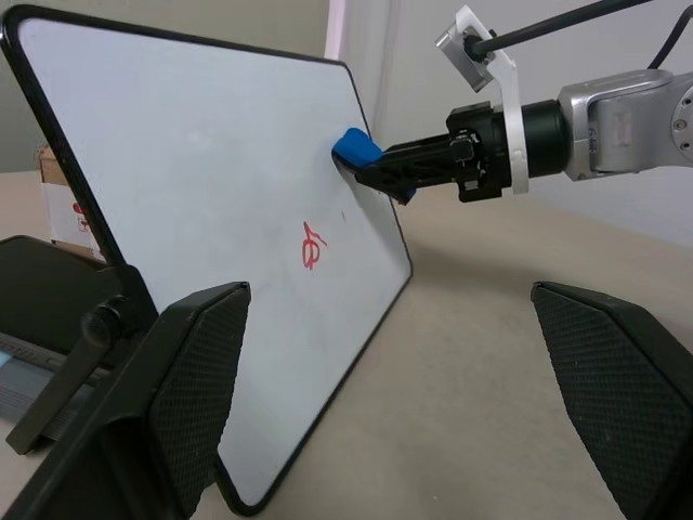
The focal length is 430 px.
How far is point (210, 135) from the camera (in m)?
0.192
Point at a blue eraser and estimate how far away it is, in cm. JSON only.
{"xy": [357, 148], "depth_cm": 29.8}
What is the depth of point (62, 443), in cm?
5.5
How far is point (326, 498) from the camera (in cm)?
19.2
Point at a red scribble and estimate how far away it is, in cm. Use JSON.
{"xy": [311, 248], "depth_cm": 25.2}
